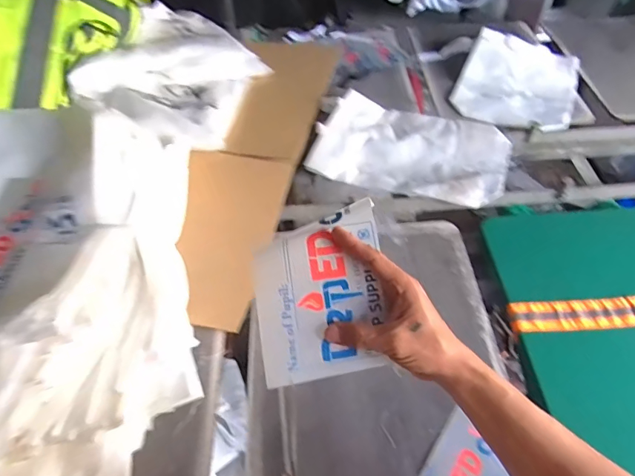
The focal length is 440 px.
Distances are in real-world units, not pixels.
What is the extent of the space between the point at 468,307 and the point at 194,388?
453mm

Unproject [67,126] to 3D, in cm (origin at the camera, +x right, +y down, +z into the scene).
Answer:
(-41.7, -18.8, 78.3)

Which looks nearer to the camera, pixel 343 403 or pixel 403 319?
pixel 403 319

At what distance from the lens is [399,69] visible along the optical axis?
1195mm

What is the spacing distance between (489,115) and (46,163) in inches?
37.25

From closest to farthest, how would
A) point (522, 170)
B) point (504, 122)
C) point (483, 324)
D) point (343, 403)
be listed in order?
point (343, 403)
point (483, 324)
point (504, 122)
point (522, 170)

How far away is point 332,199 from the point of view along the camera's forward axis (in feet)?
2.957

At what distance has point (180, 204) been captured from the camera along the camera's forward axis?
797mm

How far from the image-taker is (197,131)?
2.981ft

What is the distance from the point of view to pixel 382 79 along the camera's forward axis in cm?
116.4

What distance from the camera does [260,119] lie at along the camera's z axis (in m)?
0.949

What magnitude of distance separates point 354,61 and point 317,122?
362mm

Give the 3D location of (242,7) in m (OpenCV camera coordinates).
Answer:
(-0.363, -1.144, 2.229)

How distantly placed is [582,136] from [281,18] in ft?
6.014

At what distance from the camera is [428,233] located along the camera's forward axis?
33.73 inches

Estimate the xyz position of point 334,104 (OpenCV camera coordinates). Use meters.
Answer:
(0.044, -0.323, 1.063)

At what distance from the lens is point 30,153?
0.756m

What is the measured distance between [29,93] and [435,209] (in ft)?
2.607

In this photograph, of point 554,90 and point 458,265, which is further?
point 554,90

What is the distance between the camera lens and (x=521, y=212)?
90.6 cm

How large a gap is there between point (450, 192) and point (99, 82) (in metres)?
0.771

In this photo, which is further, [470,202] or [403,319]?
[470,202]

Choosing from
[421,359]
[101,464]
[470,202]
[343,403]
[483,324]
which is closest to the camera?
[421,359]
